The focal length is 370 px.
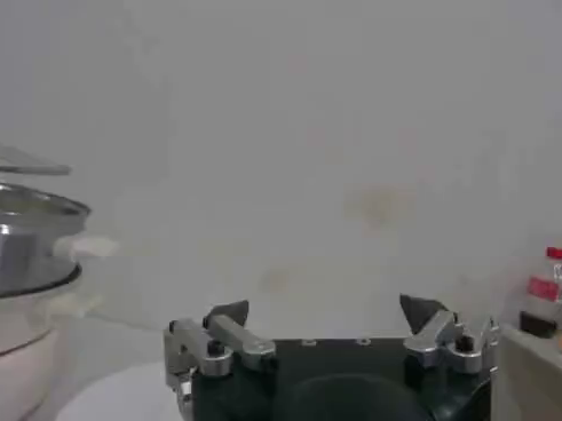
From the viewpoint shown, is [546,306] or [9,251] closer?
[9,251]

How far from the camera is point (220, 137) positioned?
68.2 cm

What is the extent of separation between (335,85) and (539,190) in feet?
1.475

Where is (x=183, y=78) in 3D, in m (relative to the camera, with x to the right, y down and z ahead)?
(-0.171, -0.233, 0.676)

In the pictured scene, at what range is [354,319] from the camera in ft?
2.302

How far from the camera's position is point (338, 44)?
667mm

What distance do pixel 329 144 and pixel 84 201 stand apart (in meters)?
0.452

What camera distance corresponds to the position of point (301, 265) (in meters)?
0.697

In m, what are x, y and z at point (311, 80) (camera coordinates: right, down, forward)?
(0.057, -0.233, 0.673)

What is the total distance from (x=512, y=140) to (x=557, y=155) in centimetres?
10.2

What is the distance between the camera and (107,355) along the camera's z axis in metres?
0.567

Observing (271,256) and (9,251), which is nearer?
(9,251)

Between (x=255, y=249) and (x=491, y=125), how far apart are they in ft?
1.655

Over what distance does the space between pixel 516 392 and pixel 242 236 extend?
61.6 centimetres

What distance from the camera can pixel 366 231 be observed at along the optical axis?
27.28 inches

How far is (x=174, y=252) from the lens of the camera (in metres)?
0.695

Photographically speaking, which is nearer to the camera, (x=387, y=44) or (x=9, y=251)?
(x=9, y=251)

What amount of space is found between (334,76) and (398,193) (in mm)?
246

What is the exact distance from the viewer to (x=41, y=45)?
0.678 m

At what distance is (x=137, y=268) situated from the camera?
2.287 feet

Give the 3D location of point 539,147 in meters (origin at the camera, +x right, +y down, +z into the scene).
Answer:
(0.503, -0.124, 0.685)
